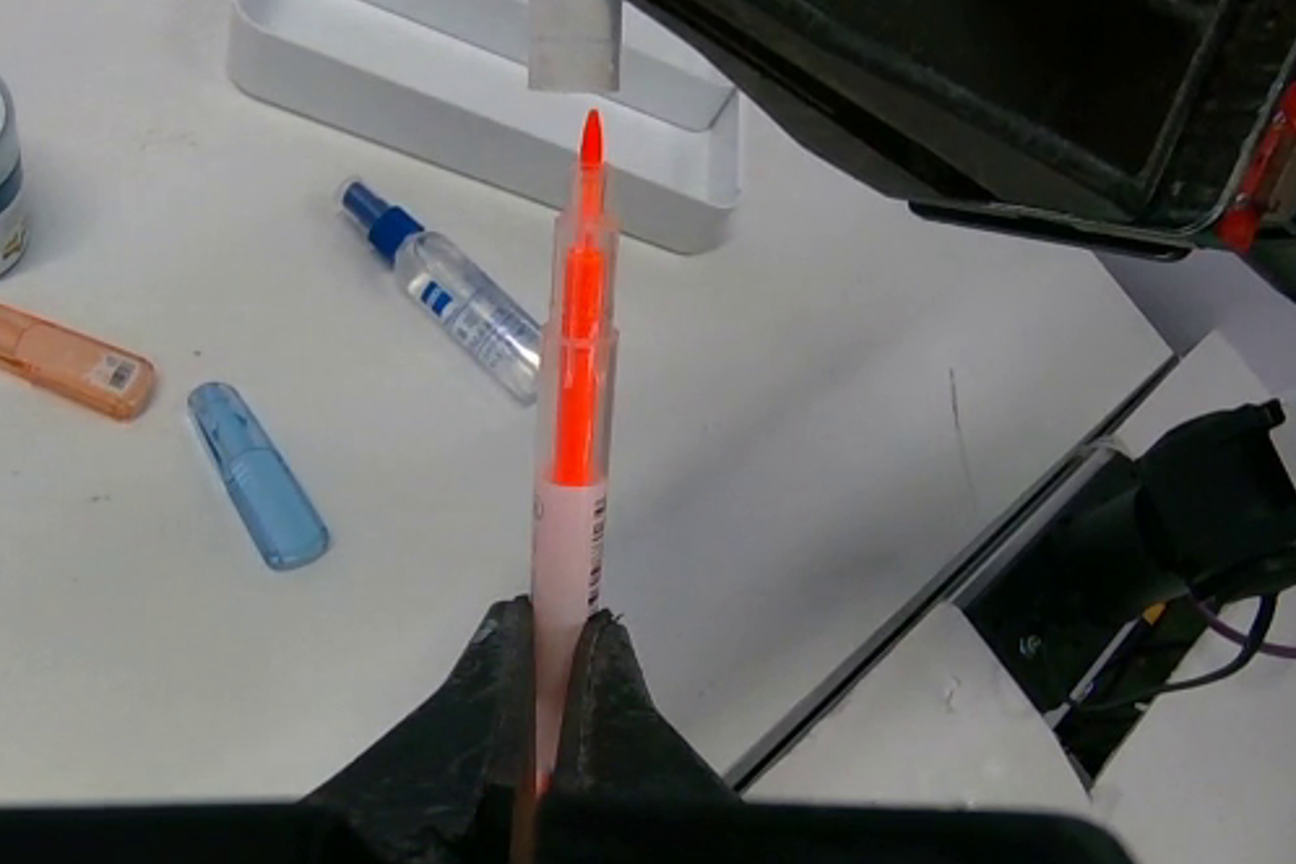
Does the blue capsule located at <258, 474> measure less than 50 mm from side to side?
Yes
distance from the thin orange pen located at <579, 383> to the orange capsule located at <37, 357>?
347 mm
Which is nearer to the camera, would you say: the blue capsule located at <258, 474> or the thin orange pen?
The thin orange pen
